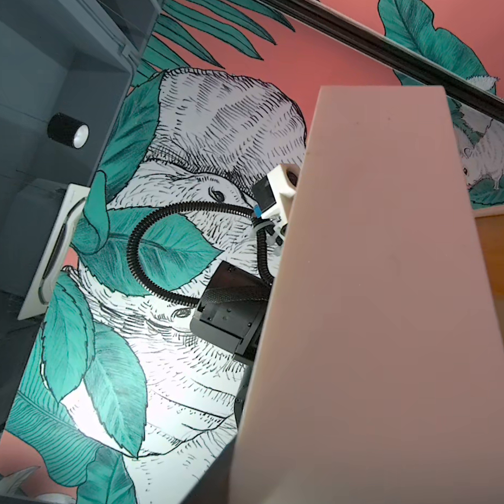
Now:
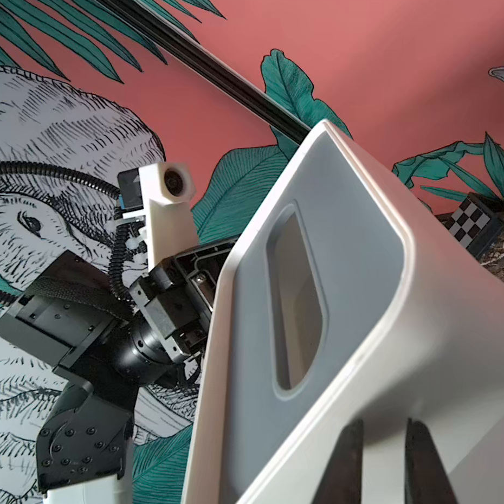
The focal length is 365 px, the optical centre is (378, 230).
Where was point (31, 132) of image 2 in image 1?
[205, 120]
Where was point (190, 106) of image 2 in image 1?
[319, 67]
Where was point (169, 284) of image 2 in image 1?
moved
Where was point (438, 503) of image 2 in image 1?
on the gripper
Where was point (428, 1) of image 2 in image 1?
out of view
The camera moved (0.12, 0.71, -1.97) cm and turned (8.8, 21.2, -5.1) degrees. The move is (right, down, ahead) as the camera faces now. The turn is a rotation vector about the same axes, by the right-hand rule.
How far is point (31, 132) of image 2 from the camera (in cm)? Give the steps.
Same point in image 1: (205, 120)
Lens distortion: small, but non-square pixels can throw off triangulation
Depth ~ 58.6 cm
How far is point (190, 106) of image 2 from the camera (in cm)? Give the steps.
Same point in image 1: (319, 67)
Lens distortion: small, but non-square pixels can throw off triangulation
Depth ~ 73.4 cm
